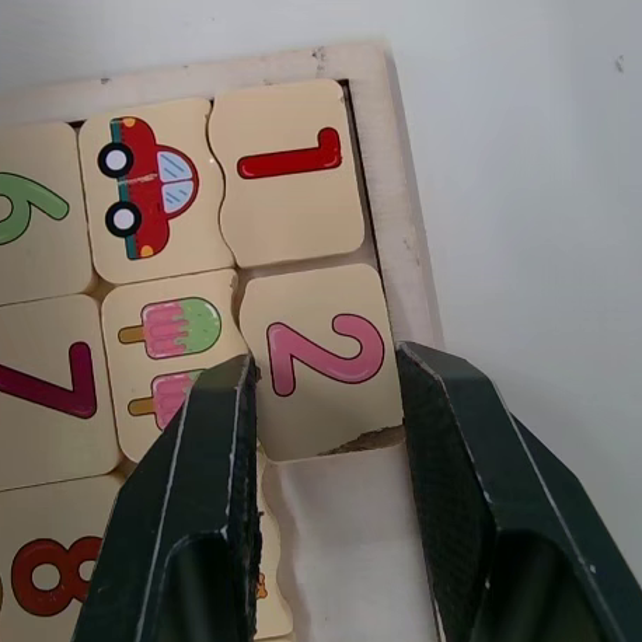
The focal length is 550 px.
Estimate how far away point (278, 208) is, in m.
0.11
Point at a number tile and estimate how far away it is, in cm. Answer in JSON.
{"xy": [13, 188], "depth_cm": 10.8}
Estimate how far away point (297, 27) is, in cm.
11.1
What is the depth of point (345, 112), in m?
0.11
